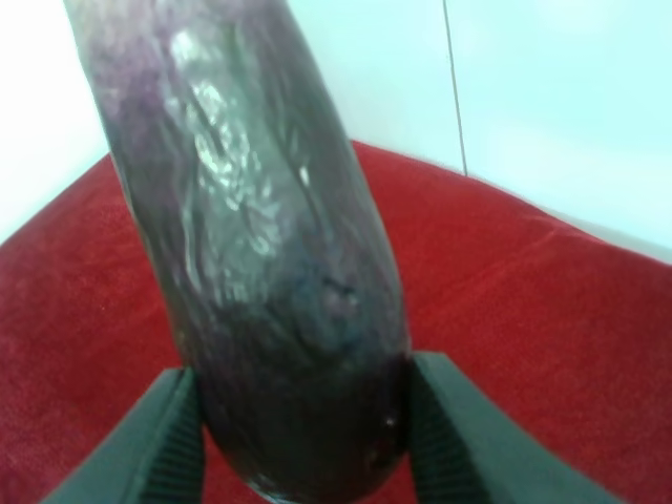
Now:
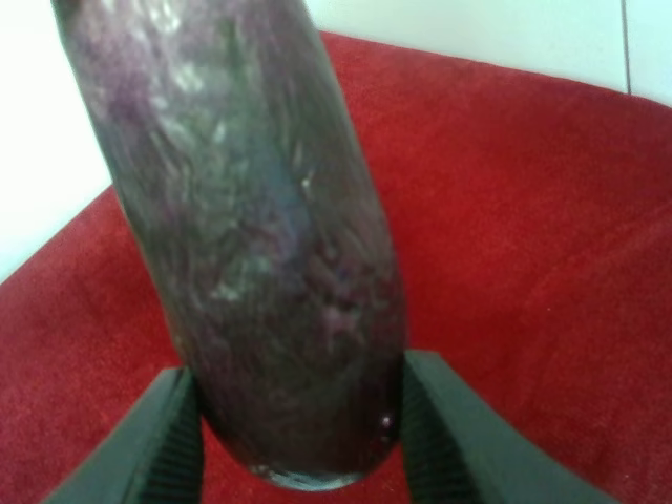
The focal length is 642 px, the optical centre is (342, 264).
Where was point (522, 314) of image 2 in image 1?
hidden
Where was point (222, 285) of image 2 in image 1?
moved
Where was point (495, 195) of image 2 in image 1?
hidden
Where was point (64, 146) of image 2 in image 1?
out of view
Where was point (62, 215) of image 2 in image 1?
out of view
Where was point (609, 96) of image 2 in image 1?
[452, 176]
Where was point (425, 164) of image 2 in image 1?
hidden
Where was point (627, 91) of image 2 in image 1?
[464, 174]
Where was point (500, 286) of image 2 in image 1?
hidden
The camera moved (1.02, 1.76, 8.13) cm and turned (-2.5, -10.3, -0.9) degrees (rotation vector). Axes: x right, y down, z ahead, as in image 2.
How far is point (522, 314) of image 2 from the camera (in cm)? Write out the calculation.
In image 1: hidden, so can't triangulate
Depth by eye ≈ 35.2 cm
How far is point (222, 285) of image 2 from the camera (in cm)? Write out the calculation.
In image 1: it moved, so can't triangulate
Depth by eye ≈ 9.4 cm
